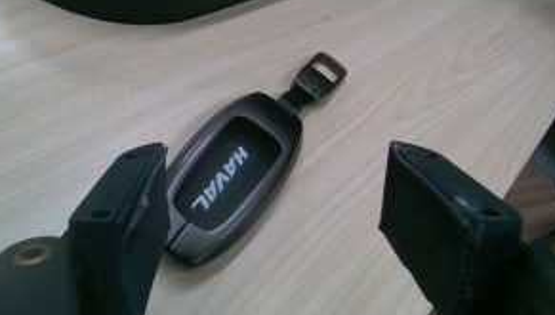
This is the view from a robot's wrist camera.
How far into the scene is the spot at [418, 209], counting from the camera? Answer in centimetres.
about 9 cm
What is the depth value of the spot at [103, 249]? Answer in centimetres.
about 7 cm
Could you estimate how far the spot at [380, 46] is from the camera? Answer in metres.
about 0.28 m
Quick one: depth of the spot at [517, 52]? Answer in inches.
about 14 in
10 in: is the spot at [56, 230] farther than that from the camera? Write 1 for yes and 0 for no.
0
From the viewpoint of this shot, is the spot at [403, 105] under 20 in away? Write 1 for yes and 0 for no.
1
